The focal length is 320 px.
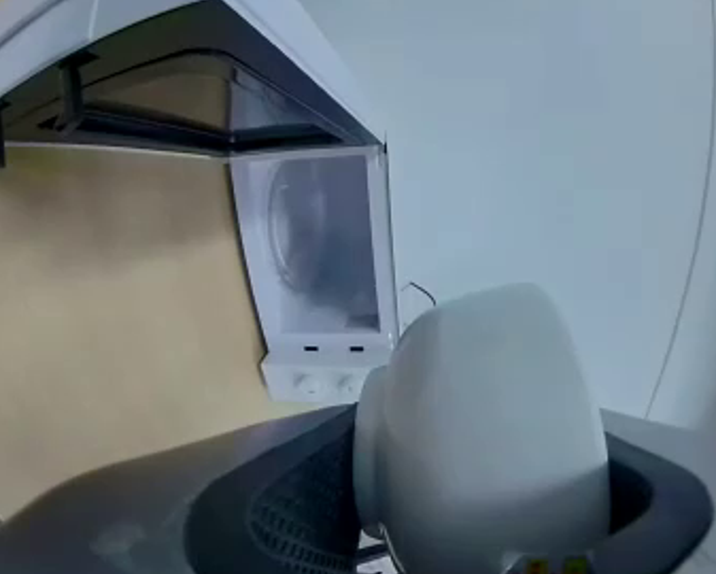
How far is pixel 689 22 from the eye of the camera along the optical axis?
0.449 m

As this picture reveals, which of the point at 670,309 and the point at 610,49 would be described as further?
the point at 670,309

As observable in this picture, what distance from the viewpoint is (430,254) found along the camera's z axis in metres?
0.997

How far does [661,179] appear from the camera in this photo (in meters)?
0.710

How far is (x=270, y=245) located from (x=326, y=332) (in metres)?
0.161

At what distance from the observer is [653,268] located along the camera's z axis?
85.0 cm

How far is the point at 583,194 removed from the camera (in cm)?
80.3

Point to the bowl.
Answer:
[481, 430]

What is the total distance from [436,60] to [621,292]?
1024 millimetres

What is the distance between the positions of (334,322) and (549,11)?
0.986 metres

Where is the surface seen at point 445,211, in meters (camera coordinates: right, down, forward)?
(0.259, -0.228, 0.925)

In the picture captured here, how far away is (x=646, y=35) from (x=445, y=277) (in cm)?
103.5

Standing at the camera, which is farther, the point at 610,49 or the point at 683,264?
the point at 683,264

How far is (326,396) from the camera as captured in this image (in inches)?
21.17

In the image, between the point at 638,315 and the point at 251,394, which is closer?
the point at 251,394

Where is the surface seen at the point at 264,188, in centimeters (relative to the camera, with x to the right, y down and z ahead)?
(-14.5, -14.6, 48.0)

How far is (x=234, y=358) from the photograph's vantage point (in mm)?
478

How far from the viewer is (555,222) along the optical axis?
863 millimetres
